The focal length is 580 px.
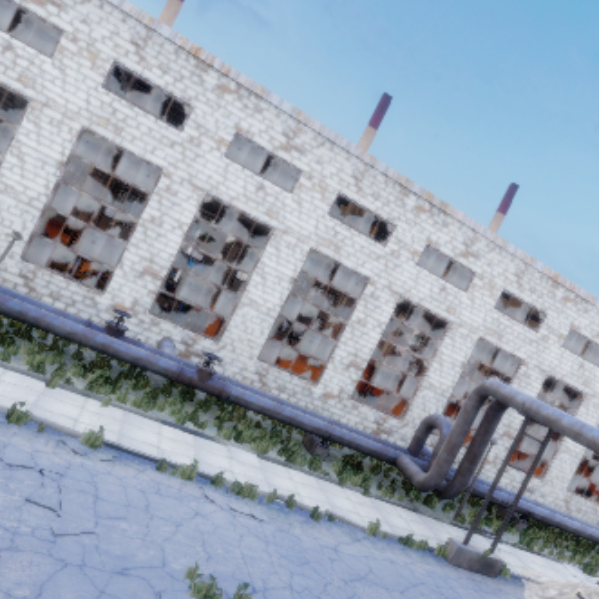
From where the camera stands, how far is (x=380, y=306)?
25079 mm

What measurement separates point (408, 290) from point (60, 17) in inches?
622

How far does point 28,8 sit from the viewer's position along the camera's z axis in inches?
846

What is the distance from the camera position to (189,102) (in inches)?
895

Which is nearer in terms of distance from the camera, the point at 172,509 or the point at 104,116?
the point at 172,509

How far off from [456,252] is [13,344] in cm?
1722

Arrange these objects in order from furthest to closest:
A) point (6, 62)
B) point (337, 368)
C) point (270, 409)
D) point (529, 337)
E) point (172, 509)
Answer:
point (529, 337) → point (337, 368) → point (6, 62) → point (270, 409) → point (172, 509)

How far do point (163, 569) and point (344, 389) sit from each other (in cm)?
1596

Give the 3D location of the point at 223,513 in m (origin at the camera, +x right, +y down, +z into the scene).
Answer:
(-1.62, 4.78, 12.94)

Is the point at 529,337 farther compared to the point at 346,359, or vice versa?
the point at 529,337

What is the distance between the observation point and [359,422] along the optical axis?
25.5 metres

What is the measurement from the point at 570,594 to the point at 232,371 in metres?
14.9

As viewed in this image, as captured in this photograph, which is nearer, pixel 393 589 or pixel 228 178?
pixel 393 589

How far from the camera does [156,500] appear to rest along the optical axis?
12.3 m

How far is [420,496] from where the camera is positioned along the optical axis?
20844mm

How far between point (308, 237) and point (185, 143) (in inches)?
223

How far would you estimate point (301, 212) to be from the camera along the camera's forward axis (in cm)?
2396

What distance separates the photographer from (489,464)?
27.2m

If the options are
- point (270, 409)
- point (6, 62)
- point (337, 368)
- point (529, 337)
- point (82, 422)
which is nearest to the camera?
point (82, 422)

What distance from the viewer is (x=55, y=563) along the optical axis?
29.2 feet

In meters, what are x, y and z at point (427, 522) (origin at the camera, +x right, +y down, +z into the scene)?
(4.41, 7.62, 18.75)

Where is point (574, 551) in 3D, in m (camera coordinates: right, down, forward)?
(11.55, 10.60, 22.06)

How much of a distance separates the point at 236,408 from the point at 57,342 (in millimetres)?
6359
